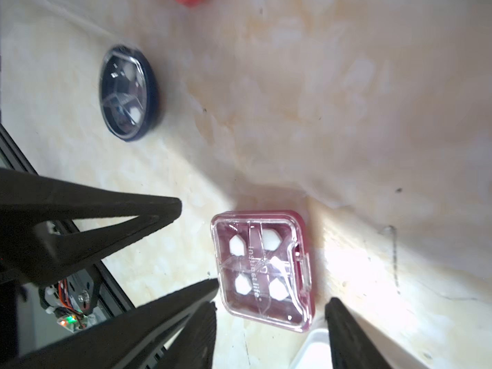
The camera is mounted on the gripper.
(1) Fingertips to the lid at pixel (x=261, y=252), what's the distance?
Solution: 2.5 inches
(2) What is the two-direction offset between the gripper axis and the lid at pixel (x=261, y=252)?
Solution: left: 0.3 inches, then down: 0.8 inches
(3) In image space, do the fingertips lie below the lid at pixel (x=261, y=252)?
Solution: yes
